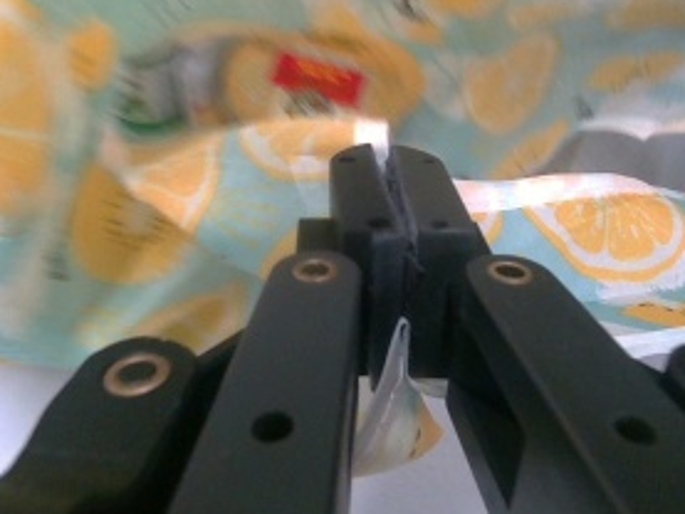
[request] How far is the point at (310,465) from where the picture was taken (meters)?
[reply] 0.050m.
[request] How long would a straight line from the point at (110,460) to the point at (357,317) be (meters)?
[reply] 0.034m.
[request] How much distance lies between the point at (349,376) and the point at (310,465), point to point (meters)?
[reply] 0.014m.
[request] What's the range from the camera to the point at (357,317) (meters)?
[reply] 0.073m.
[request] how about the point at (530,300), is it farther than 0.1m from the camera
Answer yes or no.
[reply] No.
